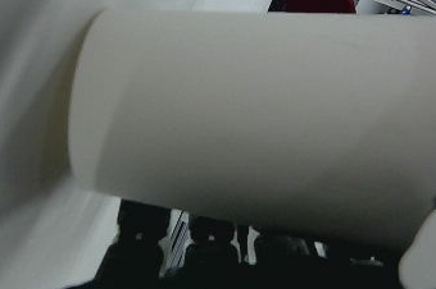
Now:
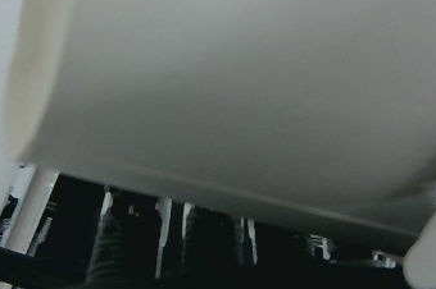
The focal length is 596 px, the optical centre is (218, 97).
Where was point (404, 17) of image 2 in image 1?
out of view
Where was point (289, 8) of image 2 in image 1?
out of view
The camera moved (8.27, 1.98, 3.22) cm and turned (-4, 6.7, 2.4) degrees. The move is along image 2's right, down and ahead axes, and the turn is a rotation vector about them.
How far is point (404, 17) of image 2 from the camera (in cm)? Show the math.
In image 1: out of view, so can't triangulate
Estimated depth ≈ 10.8 cm
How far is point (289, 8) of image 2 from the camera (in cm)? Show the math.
In image 1: out of view, so can't triangulate
Estimated depth ≈ 10.6 cm
